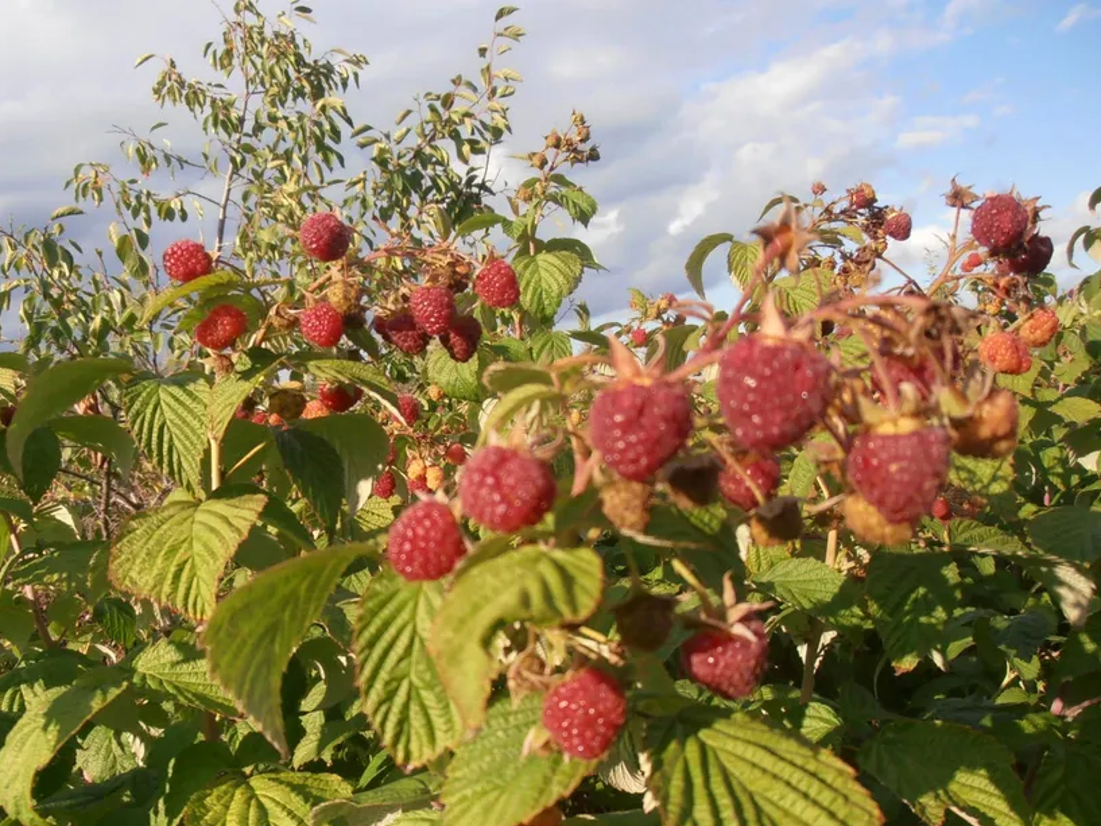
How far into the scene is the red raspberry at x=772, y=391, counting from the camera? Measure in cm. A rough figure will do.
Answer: 19cm
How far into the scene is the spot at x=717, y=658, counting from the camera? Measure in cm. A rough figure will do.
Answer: 21cm
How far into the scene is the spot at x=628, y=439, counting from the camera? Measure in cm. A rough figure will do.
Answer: 18cm
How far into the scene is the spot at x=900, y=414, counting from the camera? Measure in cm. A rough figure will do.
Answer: 21cm
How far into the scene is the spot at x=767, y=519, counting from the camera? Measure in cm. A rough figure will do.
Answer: 22cm
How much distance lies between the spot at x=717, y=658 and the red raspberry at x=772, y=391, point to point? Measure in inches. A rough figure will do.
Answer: 2in
